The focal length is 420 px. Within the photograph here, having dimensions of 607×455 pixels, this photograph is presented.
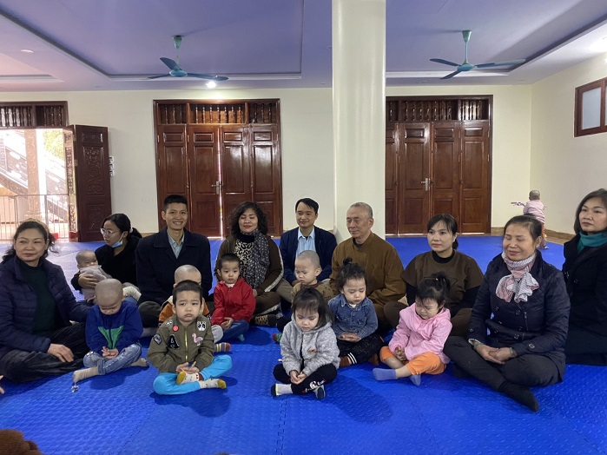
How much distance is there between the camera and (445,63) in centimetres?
777

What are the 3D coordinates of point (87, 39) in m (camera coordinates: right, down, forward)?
(-3.45, -3.00, 6.73)

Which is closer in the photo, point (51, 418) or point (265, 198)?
point (51, 418)

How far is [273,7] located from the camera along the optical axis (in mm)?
5731

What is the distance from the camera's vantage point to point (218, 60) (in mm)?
8080

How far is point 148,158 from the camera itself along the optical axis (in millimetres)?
9871

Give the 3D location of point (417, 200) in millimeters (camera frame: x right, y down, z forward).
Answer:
(2695, -648, 9973)

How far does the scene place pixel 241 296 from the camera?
3450 mm

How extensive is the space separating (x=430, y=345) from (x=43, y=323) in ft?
8.25

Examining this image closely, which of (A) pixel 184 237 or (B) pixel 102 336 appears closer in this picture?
(B) pixel 102 336

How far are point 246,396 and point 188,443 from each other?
1.62 ft

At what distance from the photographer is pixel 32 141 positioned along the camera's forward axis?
14.3m

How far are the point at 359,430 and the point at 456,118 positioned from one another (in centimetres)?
945

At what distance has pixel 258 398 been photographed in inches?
92.6

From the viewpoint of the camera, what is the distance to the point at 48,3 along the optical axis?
17.6 ft

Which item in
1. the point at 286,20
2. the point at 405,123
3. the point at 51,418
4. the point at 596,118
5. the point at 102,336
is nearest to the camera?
the point at 51,418

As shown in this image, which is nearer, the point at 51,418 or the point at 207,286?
the point at 51,418

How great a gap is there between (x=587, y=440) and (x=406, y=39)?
6610 millimetres

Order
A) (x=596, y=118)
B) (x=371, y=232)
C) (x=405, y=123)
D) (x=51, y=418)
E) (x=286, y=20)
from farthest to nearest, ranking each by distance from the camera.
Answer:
1. (x=405, y=123)
2. (x=596, y=118)
3. (x=286, y=20)
4. (x=371, y=232)
5. (x=51, y=418)

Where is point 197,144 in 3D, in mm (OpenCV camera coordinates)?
(-2470, -1935, 9831)

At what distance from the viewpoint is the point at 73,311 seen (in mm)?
2891

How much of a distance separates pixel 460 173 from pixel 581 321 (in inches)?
300

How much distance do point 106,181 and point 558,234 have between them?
32.7 feet
